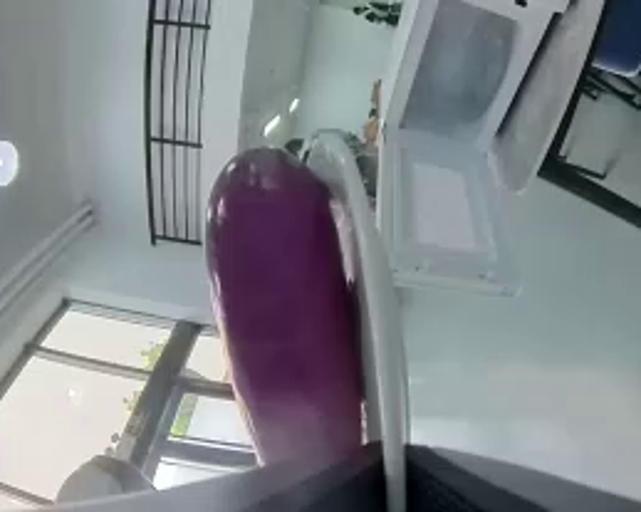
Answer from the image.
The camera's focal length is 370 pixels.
* **the spot at pixel x=149, y=352 camera distance:** 15 feet
* **depth of the spot at pixel x=399, y=265:** 2 feet
* **camera depth of the spot at pixel x=120, y=424:** 12 feet
